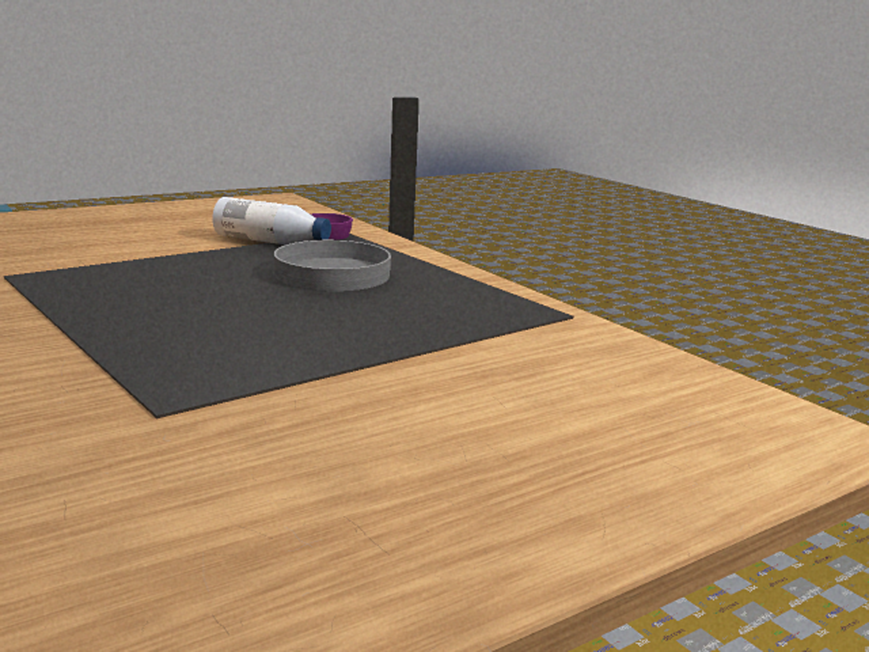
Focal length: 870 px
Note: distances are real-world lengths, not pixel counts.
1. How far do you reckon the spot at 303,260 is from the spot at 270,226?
9.1 cm
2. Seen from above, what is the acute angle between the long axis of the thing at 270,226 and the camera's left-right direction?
20°
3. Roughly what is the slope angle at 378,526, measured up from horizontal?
0°
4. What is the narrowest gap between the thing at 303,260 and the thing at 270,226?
3.9 cm
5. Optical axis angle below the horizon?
19°
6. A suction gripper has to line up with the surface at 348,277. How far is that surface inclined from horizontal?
88°
